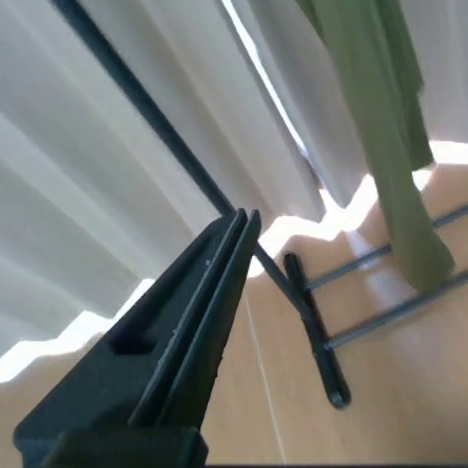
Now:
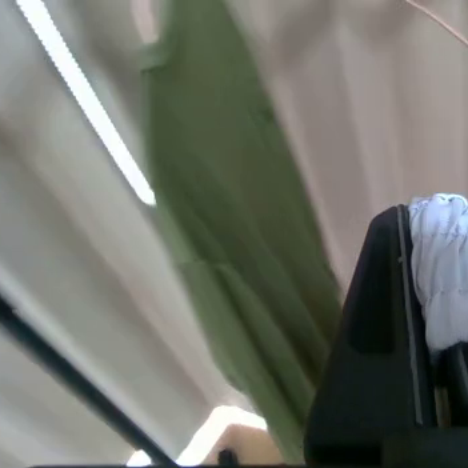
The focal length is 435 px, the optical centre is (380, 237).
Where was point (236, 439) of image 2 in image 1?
[300, 242]
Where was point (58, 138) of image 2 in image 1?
out of view
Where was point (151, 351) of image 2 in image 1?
[204, 124]
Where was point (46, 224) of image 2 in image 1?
out of view
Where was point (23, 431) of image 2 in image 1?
[95, 204]
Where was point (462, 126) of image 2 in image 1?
out of view
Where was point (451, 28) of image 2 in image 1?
out of view
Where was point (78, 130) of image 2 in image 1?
out of view
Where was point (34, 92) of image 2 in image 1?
out of view
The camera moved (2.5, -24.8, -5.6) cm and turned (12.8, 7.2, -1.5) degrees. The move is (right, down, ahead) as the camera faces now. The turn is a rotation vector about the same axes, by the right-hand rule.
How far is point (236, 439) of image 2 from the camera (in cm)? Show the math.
Same point in image 1: (300, 242)
Lens distortion: small
With the camera's turn undone = (300, 242) rotated by (-12.8, -7.2, 1.5) degrees = (237, 340)
Shift in y = 340 - 439 = -99 px
Pixels from centre = 340 - 237 = 103 px
Depth = (focal length * move down - pixels from centre * move ahead) / shift = (435 * (-24.8) - 103 * (-5.6)) / (-99) = (-10788 - (-576.8)) / (-99) = -10211.2 / (-99) = 103.1 cm
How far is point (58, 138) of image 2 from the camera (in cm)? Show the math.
Same point in image 1: out of view, so can't triangulate
Depth by eye ~ 53.9 cm
